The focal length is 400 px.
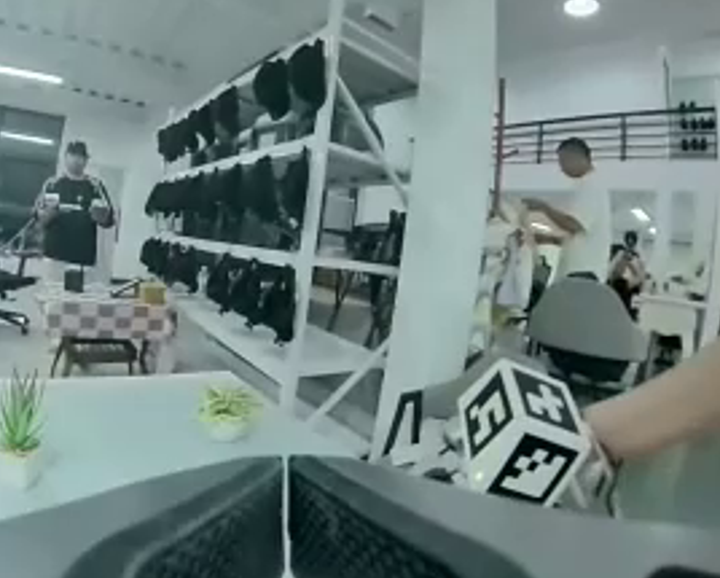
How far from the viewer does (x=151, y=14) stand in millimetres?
2714

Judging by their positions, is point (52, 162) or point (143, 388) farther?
point (52, 162)

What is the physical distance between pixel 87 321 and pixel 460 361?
1754 millimetres

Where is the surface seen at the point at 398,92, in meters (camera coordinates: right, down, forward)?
(0.213, -0.943, 1.850)

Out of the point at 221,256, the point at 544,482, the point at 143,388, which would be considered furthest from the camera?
the point at 221,256

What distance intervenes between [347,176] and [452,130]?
57.0 centimetres

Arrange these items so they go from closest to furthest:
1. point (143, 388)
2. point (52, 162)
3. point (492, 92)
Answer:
point (143, 388)
point (492, 92)
point (52, 162)

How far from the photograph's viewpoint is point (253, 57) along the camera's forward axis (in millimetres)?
3629

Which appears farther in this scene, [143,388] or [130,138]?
[130,138]

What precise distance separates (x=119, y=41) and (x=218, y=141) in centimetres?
248.1

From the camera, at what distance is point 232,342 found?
5.729ft

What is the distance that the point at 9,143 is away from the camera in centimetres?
340.9

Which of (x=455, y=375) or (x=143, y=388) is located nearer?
(x=143, y=388)

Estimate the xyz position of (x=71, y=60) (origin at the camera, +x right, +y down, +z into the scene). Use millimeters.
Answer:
(-3119, -2527, 3324)

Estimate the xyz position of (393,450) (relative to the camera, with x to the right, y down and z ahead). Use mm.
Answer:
(126, 561, 1399)

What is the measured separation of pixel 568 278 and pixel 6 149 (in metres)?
5.41

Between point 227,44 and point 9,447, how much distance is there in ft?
13.21

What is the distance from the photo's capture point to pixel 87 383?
2.065 ft

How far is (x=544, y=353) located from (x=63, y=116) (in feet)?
17.36

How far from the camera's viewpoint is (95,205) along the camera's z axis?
8.457ft

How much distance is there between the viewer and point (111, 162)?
426.3 cm

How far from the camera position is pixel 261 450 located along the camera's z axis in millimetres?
568

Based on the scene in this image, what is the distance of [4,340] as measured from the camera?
246.8cm
